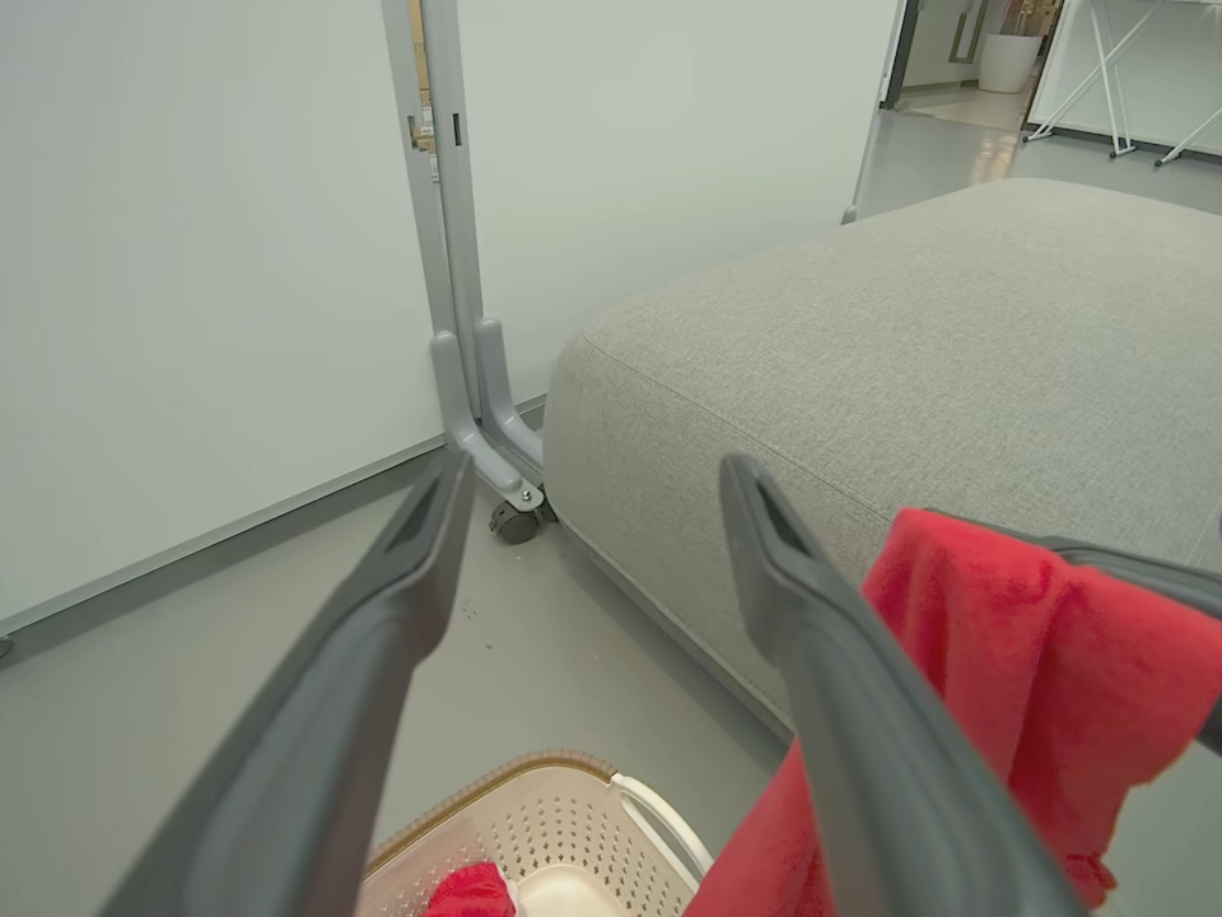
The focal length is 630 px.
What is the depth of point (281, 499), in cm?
79.5
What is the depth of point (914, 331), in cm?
55.2
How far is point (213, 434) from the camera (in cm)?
70.3
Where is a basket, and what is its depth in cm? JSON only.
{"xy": [539, 815], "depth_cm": 48.6}
